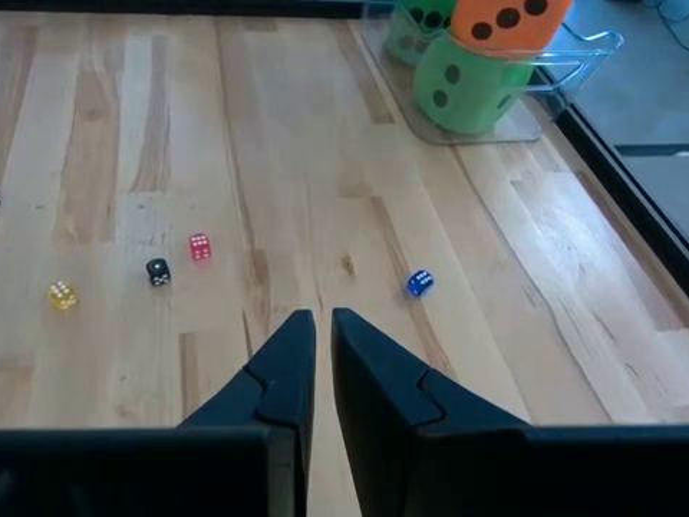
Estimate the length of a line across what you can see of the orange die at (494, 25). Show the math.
Real size: about 8.7 cm
Edge pixels: (452, 25), (560, 25)
Size in the image = 560 - 452 = 108 px
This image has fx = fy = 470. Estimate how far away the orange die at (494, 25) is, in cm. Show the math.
Depth = focal length * real size / size in the image = 470 * 8.7 / 108 = 37.9 cm
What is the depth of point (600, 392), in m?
0.317
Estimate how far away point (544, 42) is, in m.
0.384
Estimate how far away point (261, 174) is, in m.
0.404
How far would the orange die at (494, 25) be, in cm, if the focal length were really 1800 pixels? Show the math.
Depth = focal length * real size / size in the image = 1800 * 8.7 / 108 = 145.0 cm
